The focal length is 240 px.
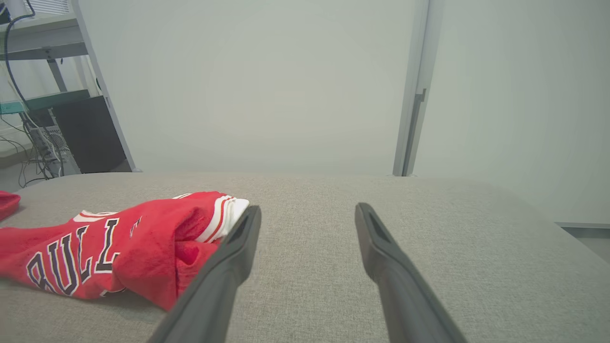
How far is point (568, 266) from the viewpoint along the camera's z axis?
0.252 metres

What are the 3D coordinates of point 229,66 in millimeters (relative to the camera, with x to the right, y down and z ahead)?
(-224, -373, 700)

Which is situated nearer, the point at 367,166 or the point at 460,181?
the point at 460,181

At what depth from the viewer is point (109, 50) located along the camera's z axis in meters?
0.725

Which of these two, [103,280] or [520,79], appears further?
[520,79]

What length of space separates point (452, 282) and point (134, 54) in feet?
3.233

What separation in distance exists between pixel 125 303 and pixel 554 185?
3.628 ft

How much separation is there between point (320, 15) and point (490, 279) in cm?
68.5

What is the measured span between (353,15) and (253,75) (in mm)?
316

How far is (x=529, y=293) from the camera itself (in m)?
0.223

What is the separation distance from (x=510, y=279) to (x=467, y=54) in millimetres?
620

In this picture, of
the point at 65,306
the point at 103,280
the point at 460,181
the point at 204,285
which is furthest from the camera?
the point at 460,181

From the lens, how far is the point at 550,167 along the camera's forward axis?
705mm

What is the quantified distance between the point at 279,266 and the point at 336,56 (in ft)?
2.014

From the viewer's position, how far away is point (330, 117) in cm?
73.0

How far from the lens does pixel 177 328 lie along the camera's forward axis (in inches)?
2.20

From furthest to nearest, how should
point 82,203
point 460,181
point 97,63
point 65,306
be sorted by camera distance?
point 97,63 → point 460,181 → point 82,203 → point 65,306

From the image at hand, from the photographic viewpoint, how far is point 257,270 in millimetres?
252

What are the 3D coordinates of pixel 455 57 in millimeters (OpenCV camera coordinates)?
(400, -355, 612)

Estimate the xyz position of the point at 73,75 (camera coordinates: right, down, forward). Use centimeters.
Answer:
(-238.3, -119.1, 232.6)

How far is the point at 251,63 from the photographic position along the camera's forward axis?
2.260 ft

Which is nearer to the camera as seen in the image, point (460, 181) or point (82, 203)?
point (82, 203)

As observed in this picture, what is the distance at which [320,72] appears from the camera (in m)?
0.674
